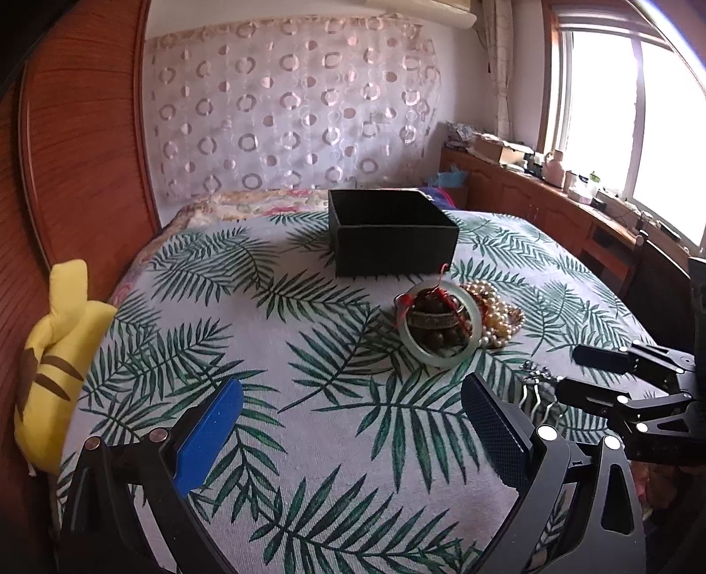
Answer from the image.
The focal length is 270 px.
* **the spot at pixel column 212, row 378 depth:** 174 mm
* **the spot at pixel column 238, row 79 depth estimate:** 1334 mm
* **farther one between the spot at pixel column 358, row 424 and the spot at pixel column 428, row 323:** the spot at pixel column 428, row 323
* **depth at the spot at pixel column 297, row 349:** 201 mm
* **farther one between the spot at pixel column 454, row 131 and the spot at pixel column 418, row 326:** the spot at pixel column 454, row 131
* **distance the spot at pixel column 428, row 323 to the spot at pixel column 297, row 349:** 101 mm
